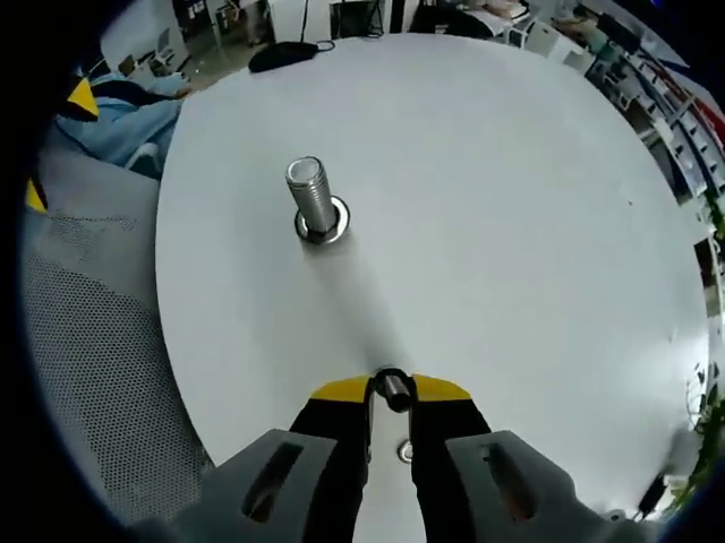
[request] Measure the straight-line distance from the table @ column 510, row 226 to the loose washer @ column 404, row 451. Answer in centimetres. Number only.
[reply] 18.9
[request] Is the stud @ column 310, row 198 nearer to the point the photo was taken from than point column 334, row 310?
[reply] Yes
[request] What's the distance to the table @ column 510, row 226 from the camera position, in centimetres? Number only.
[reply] 17.6
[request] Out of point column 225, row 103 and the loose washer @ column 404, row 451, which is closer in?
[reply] loose washer @ column 404, row 451
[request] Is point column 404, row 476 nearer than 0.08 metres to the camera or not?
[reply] No
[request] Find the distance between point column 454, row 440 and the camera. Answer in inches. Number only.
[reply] 2.2
